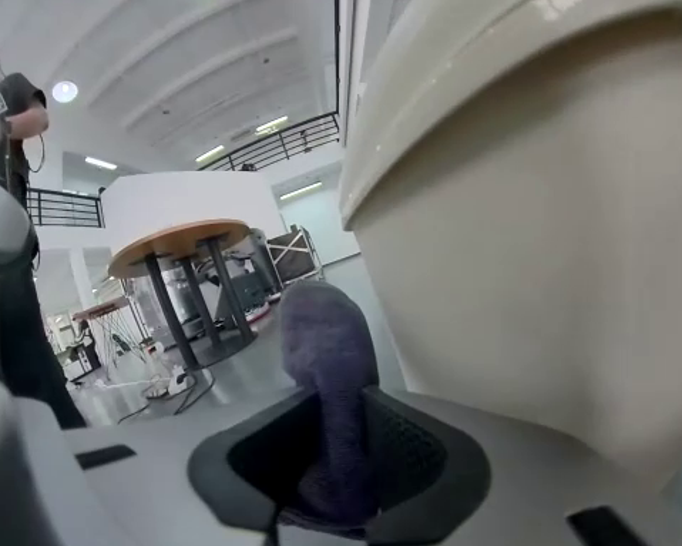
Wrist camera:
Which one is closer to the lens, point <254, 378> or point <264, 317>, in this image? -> Point <254, 378>
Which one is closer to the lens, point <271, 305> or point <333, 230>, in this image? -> Point <271, 305>
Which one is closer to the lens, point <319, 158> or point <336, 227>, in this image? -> Point <319, 158>
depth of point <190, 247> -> 121 centimetres
